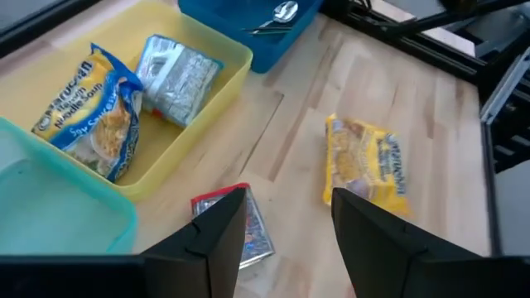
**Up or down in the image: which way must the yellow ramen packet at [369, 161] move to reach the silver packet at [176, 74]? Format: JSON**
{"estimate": "up"}

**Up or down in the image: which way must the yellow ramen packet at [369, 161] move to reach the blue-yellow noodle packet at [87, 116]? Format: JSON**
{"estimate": "up"}

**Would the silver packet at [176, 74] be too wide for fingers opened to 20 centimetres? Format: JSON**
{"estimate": false}

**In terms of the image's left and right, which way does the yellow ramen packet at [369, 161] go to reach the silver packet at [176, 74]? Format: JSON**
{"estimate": "left"}

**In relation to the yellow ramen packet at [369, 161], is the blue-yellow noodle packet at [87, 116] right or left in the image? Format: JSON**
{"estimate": "left"}

